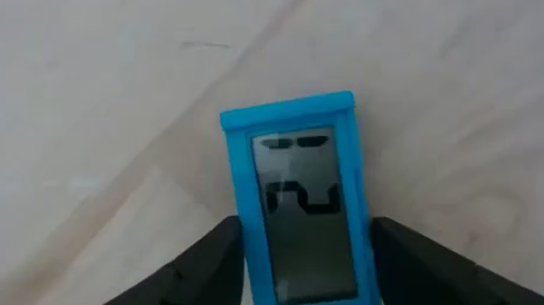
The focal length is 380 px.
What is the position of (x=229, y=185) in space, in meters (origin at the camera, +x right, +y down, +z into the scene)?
(-0.012, 0.009, 0.106)

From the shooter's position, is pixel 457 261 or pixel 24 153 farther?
pixel 24 153

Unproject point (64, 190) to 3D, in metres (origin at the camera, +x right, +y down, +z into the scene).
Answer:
(-0.063, 0.012, 0.114)

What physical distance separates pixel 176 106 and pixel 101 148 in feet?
0.09

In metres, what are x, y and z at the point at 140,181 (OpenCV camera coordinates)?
(-0.038, 0.008, 0.110)

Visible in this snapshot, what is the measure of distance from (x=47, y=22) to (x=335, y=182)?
9.4 centimetres

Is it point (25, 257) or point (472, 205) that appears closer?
point (472, 205)

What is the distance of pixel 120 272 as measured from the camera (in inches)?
4.49

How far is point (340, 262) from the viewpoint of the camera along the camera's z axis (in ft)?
0.32

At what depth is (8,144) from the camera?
0.380 feet

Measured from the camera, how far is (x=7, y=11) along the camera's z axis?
0.11 metres

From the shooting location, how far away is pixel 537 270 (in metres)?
0.10

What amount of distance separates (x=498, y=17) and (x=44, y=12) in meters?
0.12

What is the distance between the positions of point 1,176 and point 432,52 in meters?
0.13

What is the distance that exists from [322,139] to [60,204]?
0.269 ft

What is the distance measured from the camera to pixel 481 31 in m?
0.09

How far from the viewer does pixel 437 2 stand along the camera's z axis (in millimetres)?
94

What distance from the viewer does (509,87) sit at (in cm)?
9.4

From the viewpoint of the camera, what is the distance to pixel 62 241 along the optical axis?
11.6cm

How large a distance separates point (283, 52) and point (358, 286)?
64 mm

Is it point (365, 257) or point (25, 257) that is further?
point (25, 257)

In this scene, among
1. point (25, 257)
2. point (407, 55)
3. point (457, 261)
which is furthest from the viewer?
point (25, 257)

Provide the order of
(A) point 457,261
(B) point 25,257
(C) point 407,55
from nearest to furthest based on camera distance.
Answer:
(A) point 457,261 → (C) point 407,55 → (B) point 25,257
